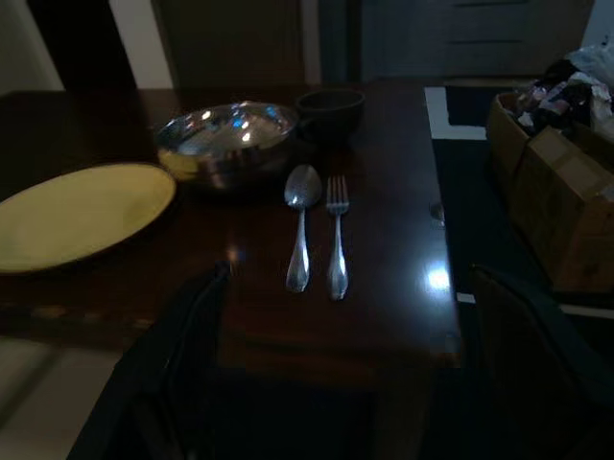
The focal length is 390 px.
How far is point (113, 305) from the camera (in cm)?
32.4
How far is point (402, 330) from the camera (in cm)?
28.2
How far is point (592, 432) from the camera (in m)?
0.07
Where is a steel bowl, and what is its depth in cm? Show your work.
Pixel: (235, 153)
Endpoints: (159, 159), (296, 136)
Size in the image = sqrt((296 - 159)**2 + (159 - 136)**2) = 139 px
Real size ~ 15.4 cm
Depth = focal length * real size / size in the image = 390 * 15.4 / 139 = 43.2 cm
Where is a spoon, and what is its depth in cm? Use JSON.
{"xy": [303, 184], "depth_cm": 43.6}
